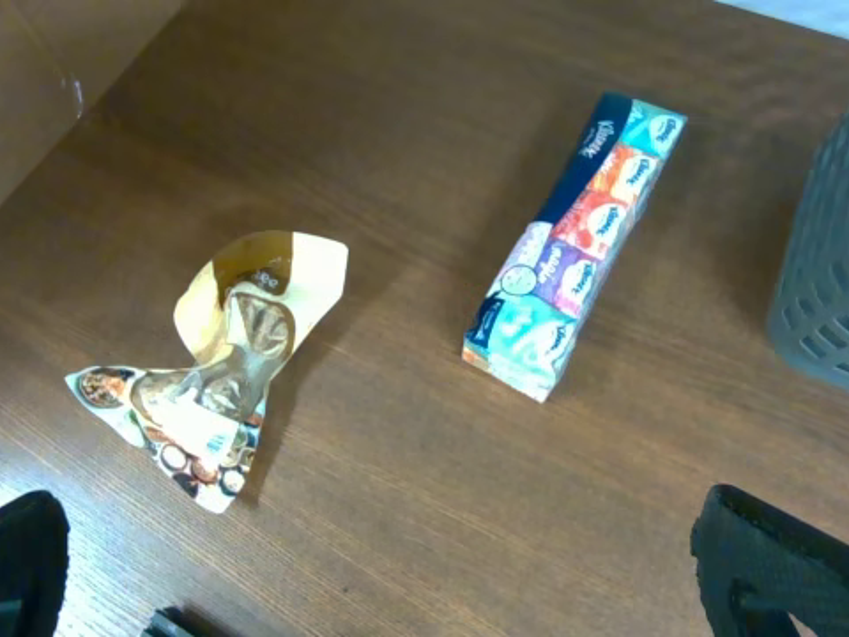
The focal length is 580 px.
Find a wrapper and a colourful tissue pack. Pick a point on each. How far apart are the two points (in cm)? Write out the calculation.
Wrapper: pixel (184, 414), depth ≈ 40.8 cm
Colourful tissue pack: pixel (535, 310), depth ≈ 40.7 cm
Offset in the image plane ≈ 26.0 cm
Depth offset = 40.8 - 40.7 = 0.1 cm
Distance = √(offset in the image plane² + depth offset²) = √(26.0² + 0.1²) = 26.0 cm
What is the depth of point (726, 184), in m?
0.511
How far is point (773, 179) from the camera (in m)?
0.511
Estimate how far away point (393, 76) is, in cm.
57.7
